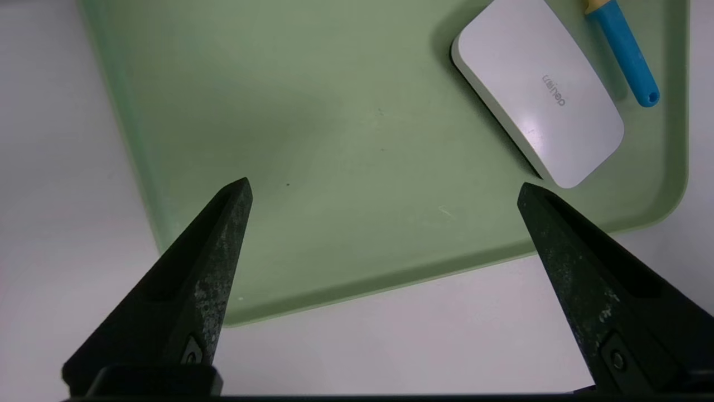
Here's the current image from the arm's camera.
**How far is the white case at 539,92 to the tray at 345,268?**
0.172 m

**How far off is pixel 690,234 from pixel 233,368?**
0.381 m

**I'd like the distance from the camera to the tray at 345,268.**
0.261 m

